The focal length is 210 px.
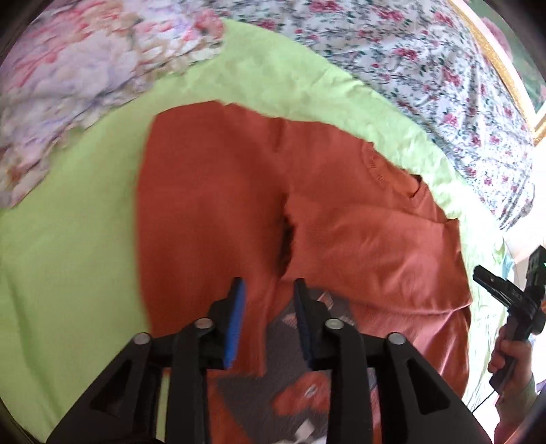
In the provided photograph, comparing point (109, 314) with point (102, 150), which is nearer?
point (109, 314)

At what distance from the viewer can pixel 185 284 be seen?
0.506 feet

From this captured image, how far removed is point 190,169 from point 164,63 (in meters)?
0.26

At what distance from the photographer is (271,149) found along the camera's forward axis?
24.0cm

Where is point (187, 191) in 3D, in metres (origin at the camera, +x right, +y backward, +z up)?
(-0.068, -0.166, 0.031)

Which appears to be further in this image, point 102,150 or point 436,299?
point 436,299

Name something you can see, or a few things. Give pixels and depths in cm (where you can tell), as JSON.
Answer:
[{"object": "rust-orange shirt", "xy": [211, 205], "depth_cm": 17.3}, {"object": "light green sheet", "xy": [61, 246]}]

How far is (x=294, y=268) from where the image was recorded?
7.62 inches

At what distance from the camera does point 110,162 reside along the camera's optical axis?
0.18 meters

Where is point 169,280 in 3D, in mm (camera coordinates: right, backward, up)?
(-79, -152, -41)

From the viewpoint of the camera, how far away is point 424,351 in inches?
8.36

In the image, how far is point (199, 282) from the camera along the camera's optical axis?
0.16 meters

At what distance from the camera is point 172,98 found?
239 mm

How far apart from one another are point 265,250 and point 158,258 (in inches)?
3.64

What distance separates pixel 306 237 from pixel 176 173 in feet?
0.46

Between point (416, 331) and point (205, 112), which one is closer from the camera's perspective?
point (205, 112)

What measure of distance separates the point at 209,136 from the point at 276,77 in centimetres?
20.5

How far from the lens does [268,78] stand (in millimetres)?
281
